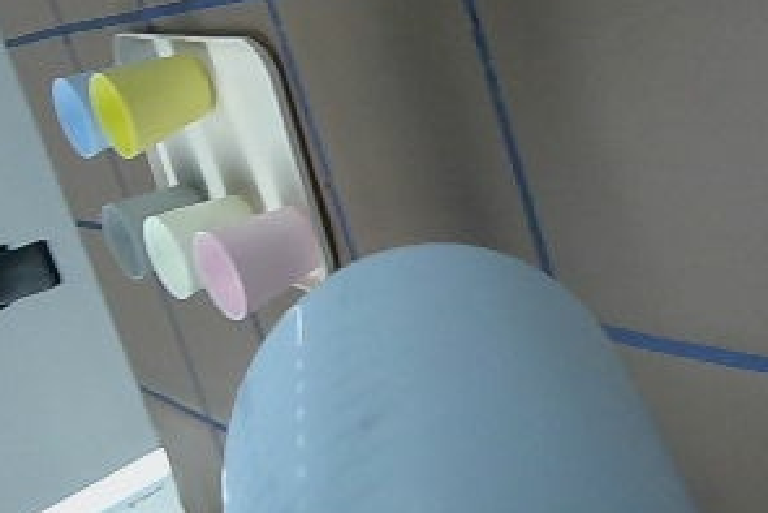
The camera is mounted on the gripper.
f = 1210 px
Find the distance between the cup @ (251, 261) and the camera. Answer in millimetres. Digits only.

944

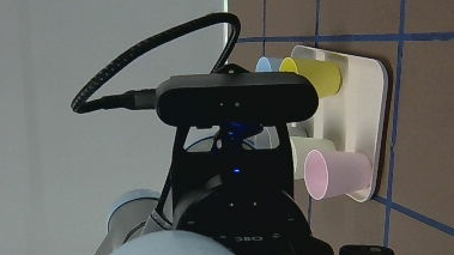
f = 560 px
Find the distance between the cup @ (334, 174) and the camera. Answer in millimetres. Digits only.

826

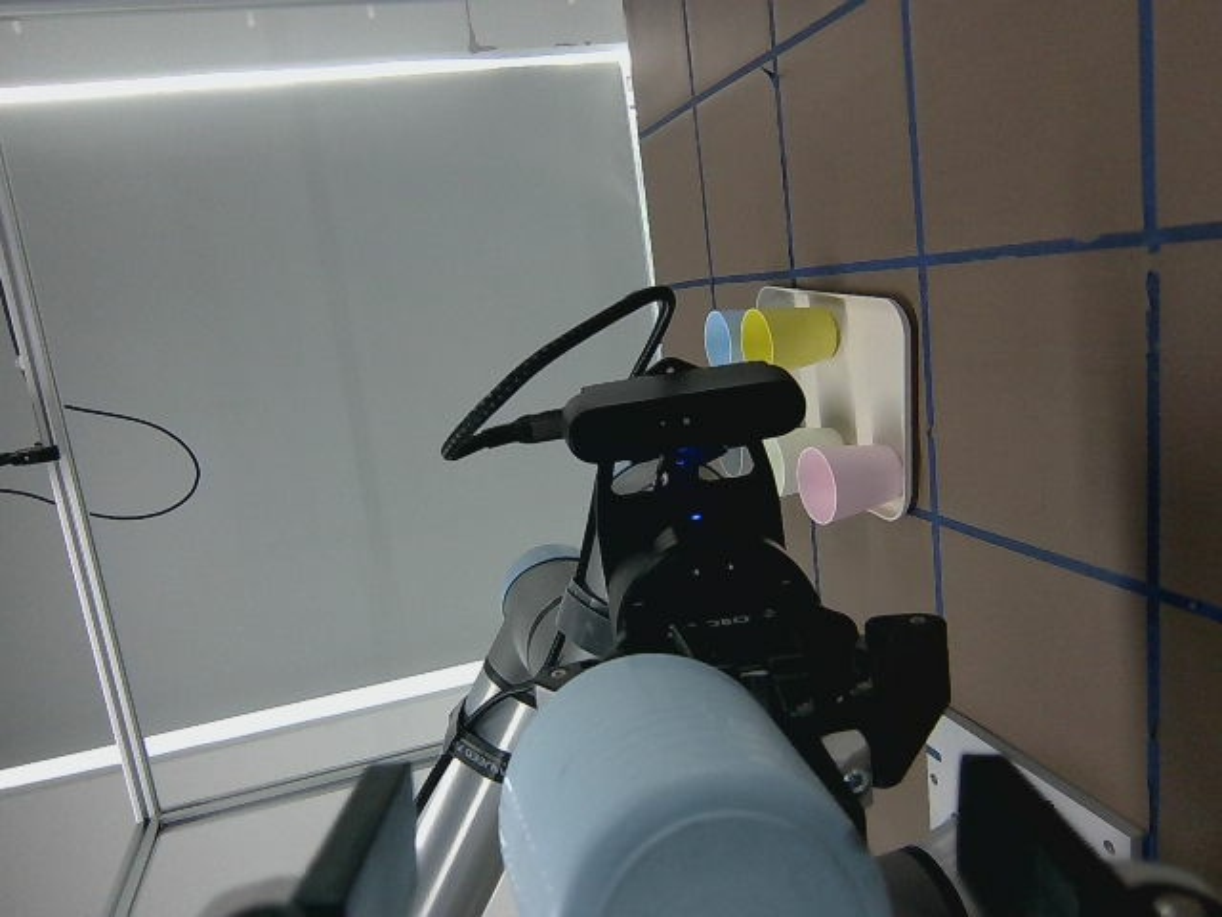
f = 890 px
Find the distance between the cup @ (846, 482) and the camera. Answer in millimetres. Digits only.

845

